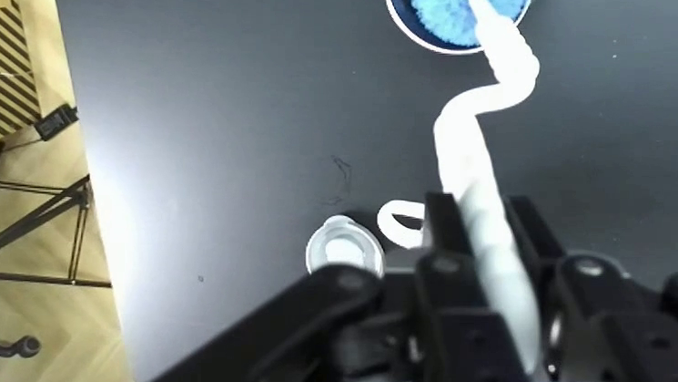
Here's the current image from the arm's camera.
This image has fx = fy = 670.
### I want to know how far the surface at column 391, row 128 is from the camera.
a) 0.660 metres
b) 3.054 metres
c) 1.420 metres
a

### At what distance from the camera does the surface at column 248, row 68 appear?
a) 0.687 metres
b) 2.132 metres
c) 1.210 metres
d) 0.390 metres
a

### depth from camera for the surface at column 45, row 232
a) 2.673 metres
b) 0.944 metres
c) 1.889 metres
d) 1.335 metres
c

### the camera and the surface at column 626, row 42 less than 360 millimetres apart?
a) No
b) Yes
a

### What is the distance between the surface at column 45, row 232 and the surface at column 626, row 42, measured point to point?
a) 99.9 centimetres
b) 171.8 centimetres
b

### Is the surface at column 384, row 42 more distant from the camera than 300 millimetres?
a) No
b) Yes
b

